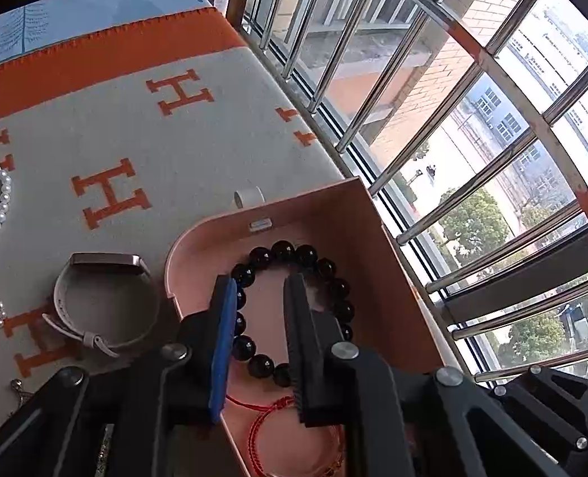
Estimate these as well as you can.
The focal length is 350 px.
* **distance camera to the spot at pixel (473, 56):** 38 centimetres
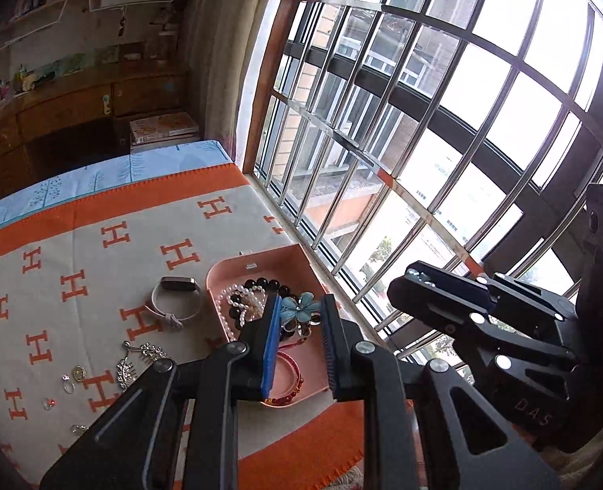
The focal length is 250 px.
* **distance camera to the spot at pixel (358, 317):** 74 centimetres
